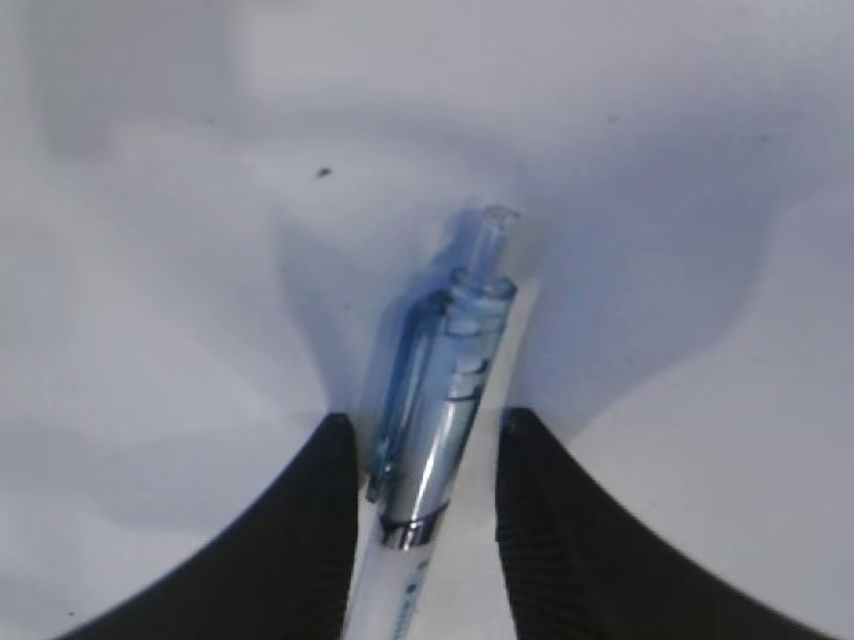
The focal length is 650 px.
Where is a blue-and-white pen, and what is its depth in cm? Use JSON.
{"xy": [455, 327], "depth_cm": 10.0}
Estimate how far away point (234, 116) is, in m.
0.098
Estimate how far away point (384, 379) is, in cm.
11.5
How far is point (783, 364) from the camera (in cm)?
11.0
